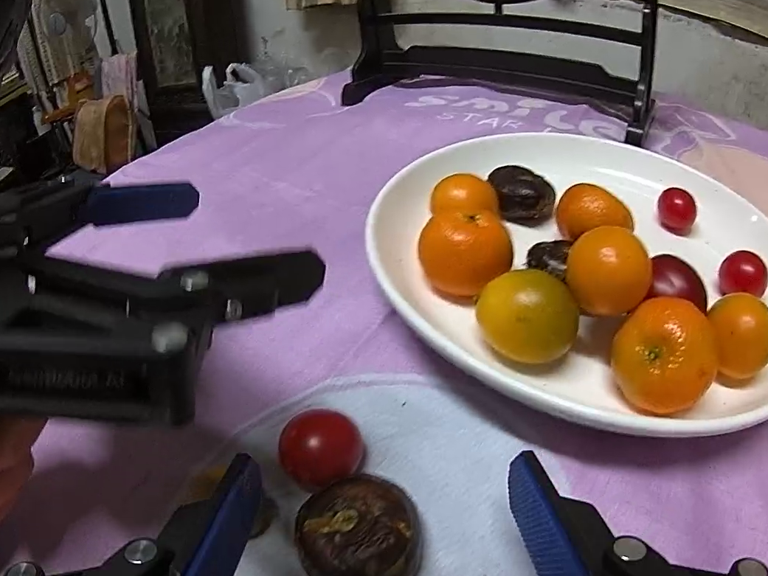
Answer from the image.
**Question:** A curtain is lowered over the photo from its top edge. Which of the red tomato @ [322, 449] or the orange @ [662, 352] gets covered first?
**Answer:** The orange.

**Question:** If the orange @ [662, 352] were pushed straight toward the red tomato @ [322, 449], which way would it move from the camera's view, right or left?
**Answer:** Left.

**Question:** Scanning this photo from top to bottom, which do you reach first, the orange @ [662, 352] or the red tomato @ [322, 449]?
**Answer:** The orange.

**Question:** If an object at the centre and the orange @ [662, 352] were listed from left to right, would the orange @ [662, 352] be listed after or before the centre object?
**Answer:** After.

